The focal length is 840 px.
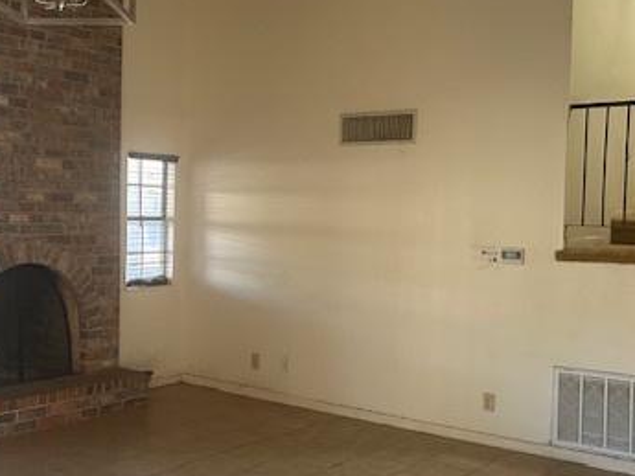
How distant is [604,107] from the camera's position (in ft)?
19.1

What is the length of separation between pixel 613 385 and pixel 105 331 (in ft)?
12.0

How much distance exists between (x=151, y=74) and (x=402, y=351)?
3.06 metres

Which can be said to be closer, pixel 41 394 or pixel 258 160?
pixel 41 394

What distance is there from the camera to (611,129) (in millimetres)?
6329

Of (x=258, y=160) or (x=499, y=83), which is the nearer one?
(x=499, y=83)

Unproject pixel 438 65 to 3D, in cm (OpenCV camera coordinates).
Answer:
(82, -119, 594)

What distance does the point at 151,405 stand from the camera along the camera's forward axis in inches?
255

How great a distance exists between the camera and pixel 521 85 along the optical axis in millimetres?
5630

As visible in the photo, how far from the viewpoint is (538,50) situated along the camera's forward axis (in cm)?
557

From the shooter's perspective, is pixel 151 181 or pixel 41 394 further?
pixel 151 181

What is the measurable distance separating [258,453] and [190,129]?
3.09 m

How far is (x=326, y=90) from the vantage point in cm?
648

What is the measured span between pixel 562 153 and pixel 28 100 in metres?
3.64

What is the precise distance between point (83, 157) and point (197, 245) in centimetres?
140

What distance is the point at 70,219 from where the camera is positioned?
6.24 m

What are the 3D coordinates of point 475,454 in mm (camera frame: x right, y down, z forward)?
(1007, 1401, 5596)

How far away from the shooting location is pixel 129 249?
6.91 m

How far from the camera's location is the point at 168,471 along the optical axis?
491 cm

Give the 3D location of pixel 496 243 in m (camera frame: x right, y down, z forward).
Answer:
(1.16, 0.04, 5.72)

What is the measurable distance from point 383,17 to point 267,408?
10.1 feet
